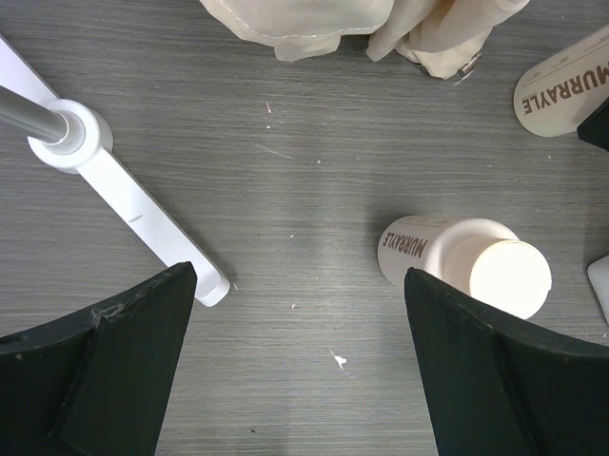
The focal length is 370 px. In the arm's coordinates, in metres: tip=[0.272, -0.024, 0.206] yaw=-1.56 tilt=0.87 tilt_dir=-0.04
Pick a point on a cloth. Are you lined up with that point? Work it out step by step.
Cloth: pixel (295, 32)
Spot straight below the gripper: (289, 244)
Offset right in the picture ≈ -0.003 m
Offset up in the picture ≈ 0.085 m
Picture right, in the arm's axes = (cos(yaw), sin(yaw)) = (cos(-1.56), sin(-1.56)) = (0.011, -1.000)
Picture up, in the arm's axes = (-sin(yaw), cos(yaw)) = (1.000, 0.011)
Move = offset right × picture right + offset up × picture up = -0.003 × (0.011, -1.000) + 0.085 × (1.000, 0.011) = (0.085, 0.004) m
Goal = tip + move = (0.272, -0.024) + (0.085, 0.004) = (0.357, -0.020) m
Distance to move = √(0.085² + 0.004²) = 0.085 m
Lined up (within 0.02 m)? 0.085 ≥ 0.02, so no
